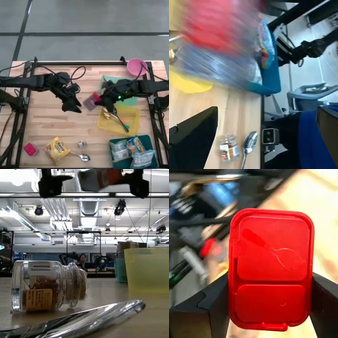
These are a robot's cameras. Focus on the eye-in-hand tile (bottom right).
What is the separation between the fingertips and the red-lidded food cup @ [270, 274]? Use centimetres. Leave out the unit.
2.5
